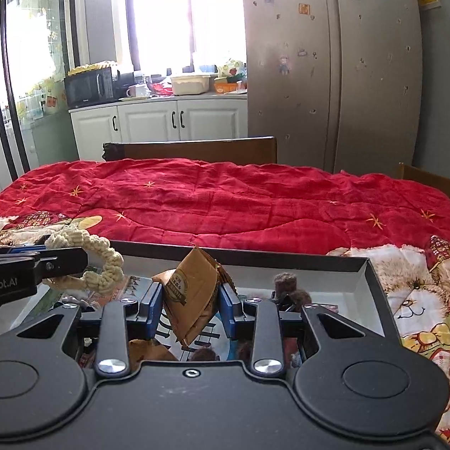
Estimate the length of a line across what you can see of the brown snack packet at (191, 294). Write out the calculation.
Physical span ≈ 3.8 cm
Opposite edges: (166, 313), (225, 272)
Span in the image = √((225 − 166)² + (313 − 272)²) = 72 px
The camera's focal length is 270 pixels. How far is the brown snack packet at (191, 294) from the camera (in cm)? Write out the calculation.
Depth = focal length × physical span / span in the image = 270 × 3.8 / 72 = 14.2 cm
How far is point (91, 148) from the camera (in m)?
1.913
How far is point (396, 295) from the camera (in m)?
0.191
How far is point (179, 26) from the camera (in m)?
1.663
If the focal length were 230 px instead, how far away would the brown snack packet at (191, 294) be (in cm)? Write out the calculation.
Depth = focal length × physical span / span in the image = 230 × 3.8 / 72 = 12.1 cm
